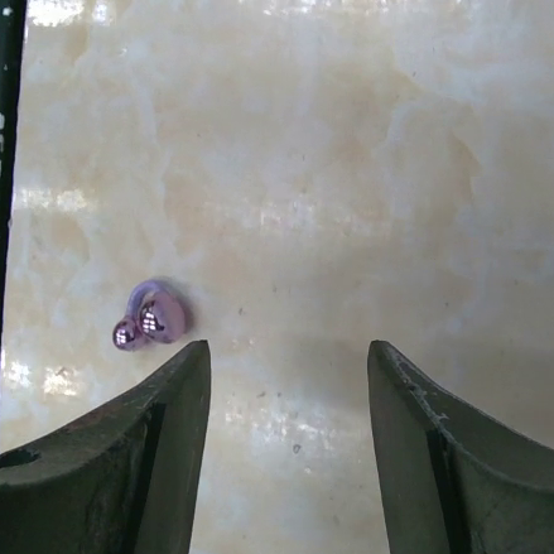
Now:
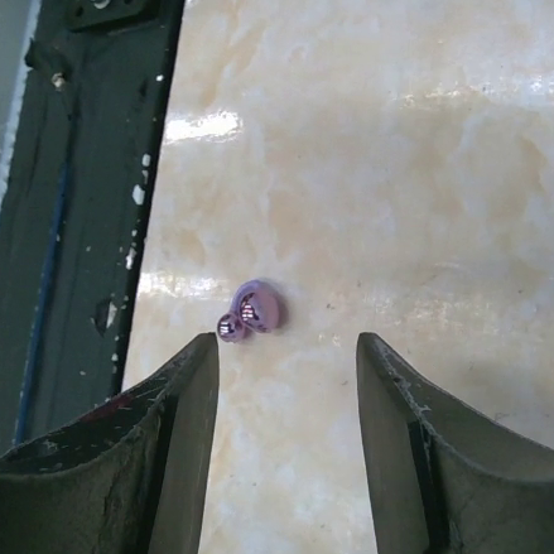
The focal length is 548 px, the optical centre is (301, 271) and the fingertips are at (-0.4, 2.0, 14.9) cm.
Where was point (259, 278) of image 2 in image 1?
[158, 277]
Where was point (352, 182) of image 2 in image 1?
[264, 171]
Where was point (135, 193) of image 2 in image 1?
out of view
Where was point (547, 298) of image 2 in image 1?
[473, 313]
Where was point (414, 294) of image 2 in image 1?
[336, 302]
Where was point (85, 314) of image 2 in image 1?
out of view
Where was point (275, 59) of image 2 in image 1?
[163, 6]
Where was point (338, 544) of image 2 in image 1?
out of view
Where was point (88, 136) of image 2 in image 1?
out of view
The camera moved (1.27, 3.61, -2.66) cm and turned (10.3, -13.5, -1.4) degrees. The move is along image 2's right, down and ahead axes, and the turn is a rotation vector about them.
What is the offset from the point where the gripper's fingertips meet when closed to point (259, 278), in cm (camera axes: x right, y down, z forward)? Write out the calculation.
Same point in image 1: (158, 277)
Lens distortion: small
With the camera's turn undone = (158, 277) rotated by (-10.3, 13.5, 1.4) degrees = (288, 373)
Parallax in y = 373 - 278 = 95 px
Pixels from centre = 373 - 271 = 102 px
Depth = (focal length * move down - pixels from centre * move ahead) / parallax = (548 * 3.61 - 102 * (-2.66)) / 95 = (1978.28 - (-271.32)) / 95 = 2249.6 / 95 = 23.7 cm
Right of the camera = (x - centre x) * depth / focal length = (259 - 301) * 23.7 / 548 = -1.8 cm
Down from the camera = (y - centre y) * depth / focal length = (278 - 271) * 23.7 / 548 = 0.3 cm
From the fingertips = (right, down, depth) - fingertips = (-1.8, 0.3, 23.7) - (-0.4, 2.0, 14.9) = (-1.4, -1.7, 8.8) cm
Would the fingertips close on that exact spot? no
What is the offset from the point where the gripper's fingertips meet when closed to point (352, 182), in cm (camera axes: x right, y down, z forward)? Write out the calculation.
Same point in image 1: (264, 171)
Lens distortion: small
With the camera's turn undone = (264, 171) rotated by (-10.3, 13.5, 1.4) degrees = (395, 271)
Parallax in y = 271 - 182 = 89 px
Pixels from centre = 271 - 271 = 0 px
Depth = (focal length * move down - pixels from centre * move ahead) / parallax = (548 * 3.61 - 0 * (-2.66)) / 89 = (1978.28 - 0) / 89 = 1978.28 / 89 = 22.2 cm
Right of the camera = (x - centre x) * depth / focal length = (352 - 301) * 22.2 / 548 = 2.1 cm
Down from the camera = (y - centre y) * depth / focal length = (182 - 271) * 22.2 / 548 = -3.6 cm
From the fingertips = (right, down, depth) - fingertips = (2.1, -3.6, 22.2) - (-0.4, 2.0, 14.9) = (2.5, -5.6, 7.3) cm
Would the fingertips close on that exact spot? no
